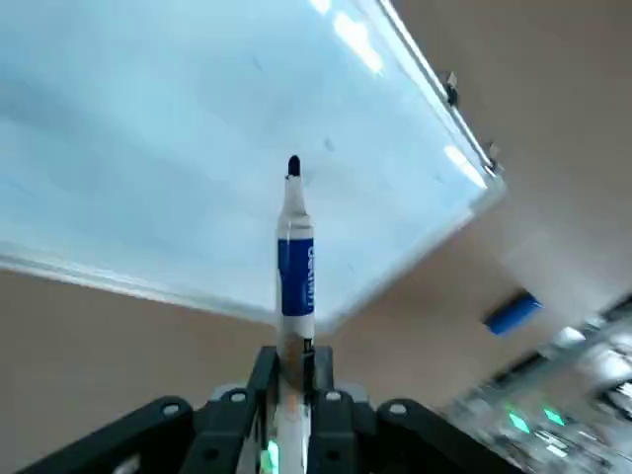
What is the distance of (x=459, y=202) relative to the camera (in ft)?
1.392

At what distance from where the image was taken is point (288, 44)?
0.745 ft

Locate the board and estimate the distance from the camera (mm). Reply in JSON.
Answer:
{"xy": [148, 109], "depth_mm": 223}

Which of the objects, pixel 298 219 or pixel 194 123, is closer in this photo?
pixel 298 219

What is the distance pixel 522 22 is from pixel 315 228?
23.6 centimetres

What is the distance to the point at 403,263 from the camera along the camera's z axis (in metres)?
0.473

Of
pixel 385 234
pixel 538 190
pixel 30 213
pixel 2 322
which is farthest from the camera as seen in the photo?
pixel 538 190

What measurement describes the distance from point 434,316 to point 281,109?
1.686ft

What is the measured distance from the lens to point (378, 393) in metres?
0.884

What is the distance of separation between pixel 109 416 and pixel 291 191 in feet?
1.602

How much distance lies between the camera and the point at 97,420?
0.477 metres

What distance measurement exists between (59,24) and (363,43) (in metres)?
0.167

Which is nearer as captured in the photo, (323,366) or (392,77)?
(323,366)

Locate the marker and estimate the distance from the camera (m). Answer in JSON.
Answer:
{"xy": [295, 258], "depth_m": 0.135}

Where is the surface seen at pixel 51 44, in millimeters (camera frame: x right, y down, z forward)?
(-128, -95, 184)

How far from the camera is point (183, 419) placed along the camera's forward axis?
0.335ft

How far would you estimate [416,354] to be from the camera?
2.549 ft

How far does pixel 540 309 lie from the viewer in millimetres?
890

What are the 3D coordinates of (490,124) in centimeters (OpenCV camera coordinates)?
(16.5, -11.2, 36.3)
